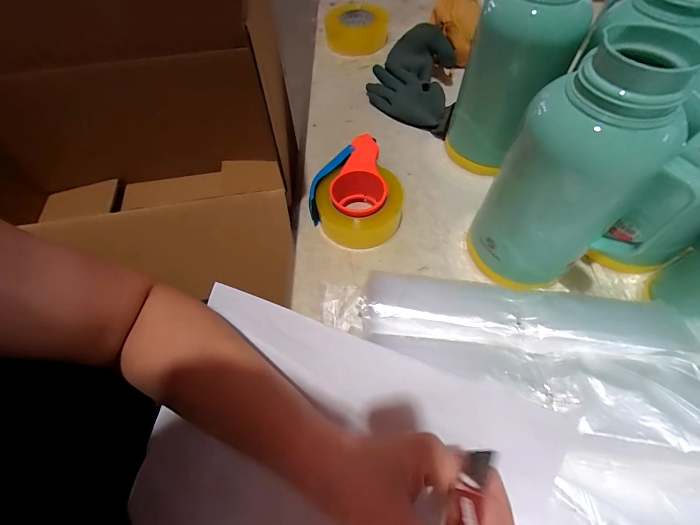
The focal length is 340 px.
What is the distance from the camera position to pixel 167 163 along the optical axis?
3.147ft

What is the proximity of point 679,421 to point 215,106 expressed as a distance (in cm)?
93.0

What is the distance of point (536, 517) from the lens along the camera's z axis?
270 millimetres

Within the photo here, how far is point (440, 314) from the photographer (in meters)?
0.369

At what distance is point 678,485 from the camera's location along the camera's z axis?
269mm

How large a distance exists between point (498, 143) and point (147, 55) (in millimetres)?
736

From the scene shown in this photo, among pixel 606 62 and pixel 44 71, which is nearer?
pixel 606 62

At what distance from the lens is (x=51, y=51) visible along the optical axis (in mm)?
806

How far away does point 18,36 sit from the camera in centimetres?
80.5

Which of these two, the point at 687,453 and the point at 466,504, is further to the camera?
the point at 687,453

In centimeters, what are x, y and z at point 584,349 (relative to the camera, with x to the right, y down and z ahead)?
(22.6, 8.4, 32.8)

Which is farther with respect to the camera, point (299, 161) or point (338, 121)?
point (338, 121)

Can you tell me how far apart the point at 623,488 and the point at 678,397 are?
90 mm

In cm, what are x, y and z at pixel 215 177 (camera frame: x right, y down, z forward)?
(-38.4, -24.3, 97.8)

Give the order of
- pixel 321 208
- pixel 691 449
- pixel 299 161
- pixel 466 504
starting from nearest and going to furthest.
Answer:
pixel 466 504 < pixel 691 449 < pixel 321 208 < pixel 299 161

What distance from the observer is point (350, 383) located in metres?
0.319

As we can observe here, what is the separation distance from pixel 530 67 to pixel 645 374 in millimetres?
377

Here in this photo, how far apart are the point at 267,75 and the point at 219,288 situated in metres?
0.546

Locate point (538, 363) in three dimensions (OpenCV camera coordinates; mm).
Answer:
(177, 95, 318)

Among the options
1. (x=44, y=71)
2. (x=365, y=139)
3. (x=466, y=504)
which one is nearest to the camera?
(x=466, y=504)

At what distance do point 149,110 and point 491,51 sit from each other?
80.0 centimetres

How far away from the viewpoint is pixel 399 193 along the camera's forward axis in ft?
1.512

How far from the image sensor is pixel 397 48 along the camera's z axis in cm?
66.2
